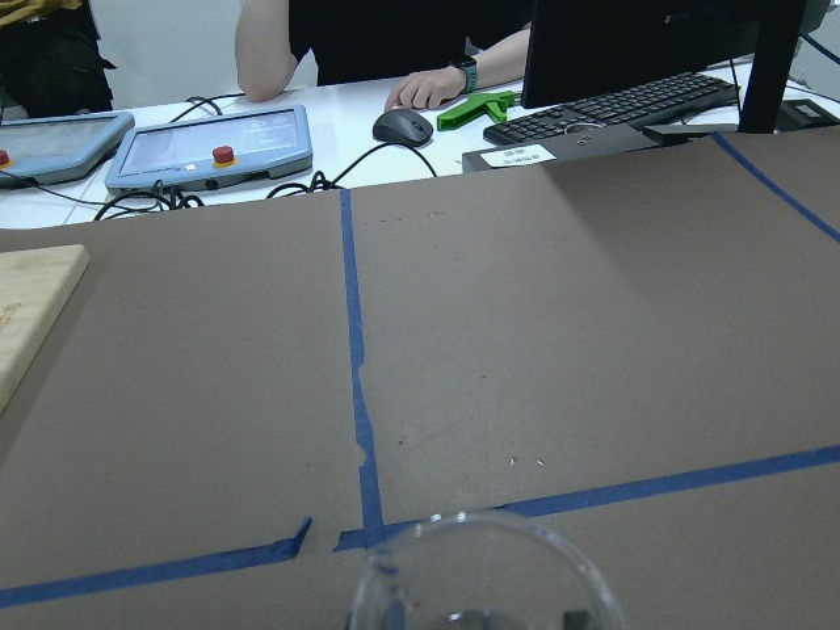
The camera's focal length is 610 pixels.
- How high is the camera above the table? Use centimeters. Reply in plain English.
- The camera is at 28.0 cm.
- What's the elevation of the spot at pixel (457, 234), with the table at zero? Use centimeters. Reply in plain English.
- Its height is 0.0 cm.
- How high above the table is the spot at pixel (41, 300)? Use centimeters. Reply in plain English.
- Its height is 1.8 cm.
